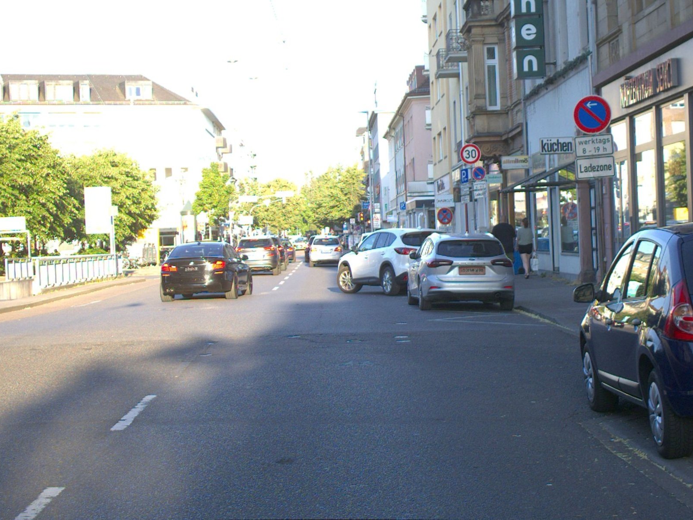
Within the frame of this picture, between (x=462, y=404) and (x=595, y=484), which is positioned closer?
(x=595, y=484)

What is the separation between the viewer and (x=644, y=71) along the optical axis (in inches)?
1148

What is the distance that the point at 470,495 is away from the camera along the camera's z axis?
878cm

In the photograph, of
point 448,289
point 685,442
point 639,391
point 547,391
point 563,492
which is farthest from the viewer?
point 448,289

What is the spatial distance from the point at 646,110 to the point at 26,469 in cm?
2157

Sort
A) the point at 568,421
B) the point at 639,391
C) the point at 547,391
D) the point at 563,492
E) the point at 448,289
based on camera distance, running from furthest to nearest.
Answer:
the point at 448,289 → the point at 547,391 → the point at 568,421 → the point at 639,391 → the point at 563,492

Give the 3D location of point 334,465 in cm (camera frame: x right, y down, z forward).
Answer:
(-8, 134, 979)

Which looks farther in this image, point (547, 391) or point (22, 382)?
point (22, 382)

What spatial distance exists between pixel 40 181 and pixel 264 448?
64.3m

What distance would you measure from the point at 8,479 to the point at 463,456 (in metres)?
3.03

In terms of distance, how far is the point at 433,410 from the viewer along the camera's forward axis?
12.7 meters

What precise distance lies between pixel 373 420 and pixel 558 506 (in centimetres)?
378

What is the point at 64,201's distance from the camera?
7629 centimetres

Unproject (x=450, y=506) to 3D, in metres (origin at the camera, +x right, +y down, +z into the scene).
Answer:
(0.58, 1.37, 8.33)

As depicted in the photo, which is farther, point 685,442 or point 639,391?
point 639,391

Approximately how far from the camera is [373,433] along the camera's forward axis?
11232mm

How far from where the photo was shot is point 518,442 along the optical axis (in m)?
10.8

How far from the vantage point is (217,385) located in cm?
1472

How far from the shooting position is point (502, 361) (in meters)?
16.9

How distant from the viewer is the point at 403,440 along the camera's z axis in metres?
11.0

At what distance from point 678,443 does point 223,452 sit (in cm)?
309

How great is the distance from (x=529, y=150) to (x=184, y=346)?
2873 cm

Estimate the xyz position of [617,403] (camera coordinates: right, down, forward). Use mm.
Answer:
(2210, 1158, 12131)
